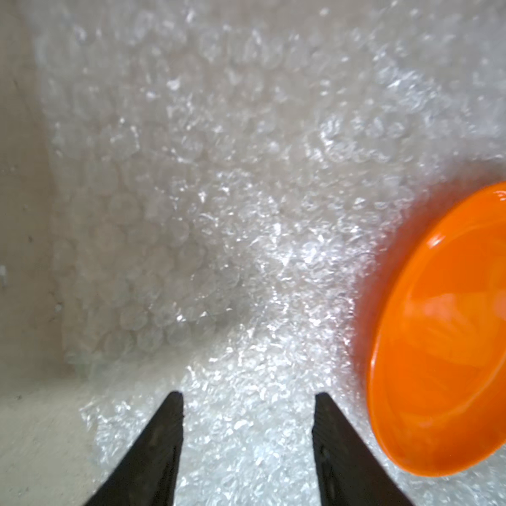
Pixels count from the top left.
The orange plate at x=476, y=327 lies to the gripper's right.
In the pointing direction, the distance still to close between the jaws and the orange plate at x=476, y=327 is 63 millimeters.
